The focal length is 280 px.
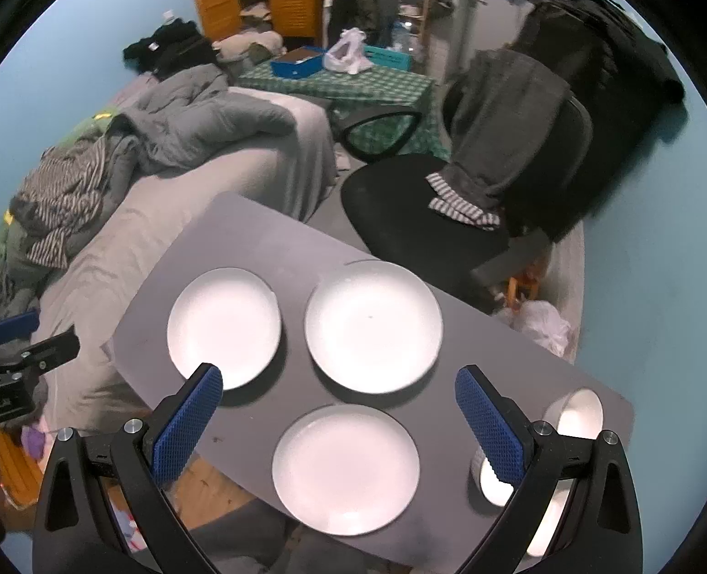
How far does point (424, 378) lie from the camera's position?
34.6 cm

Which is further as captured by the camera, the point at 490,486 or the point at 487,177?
the point at 487,177

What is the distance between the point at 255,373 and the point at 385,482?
0.695ft

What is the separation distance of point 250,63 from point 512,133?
1648 mm

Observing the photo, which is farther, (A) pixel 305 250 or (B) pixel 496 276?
(B) pixel 496 276

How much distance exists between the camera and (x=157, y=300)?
0.374 m

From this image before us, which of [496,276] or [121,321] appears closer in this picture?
[121,321]

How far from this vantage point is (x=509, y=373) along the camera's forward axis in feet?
1.143

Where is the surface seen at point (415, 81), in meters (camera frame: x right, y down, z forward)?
(0.354, -1.125, 1.222)

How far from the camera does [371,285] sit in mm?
376

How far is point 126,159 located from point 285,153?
2.041 feet

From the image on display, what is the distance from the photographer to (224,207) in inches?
17.60

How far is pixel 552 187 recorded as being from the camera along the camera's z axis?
508 millimetres

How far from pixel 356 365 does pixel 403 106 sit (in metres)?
0.742

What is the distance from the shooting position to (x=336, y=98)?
4.008 ft

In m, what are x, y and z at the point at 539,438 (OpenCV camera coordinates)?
(0.057, 0.046, 0.063)

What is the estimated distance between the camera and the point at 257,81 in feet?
4.106

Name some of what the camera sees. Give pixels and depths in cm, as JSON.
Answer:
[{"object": "grey table", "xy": [241, 231], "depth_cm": 42.8}]
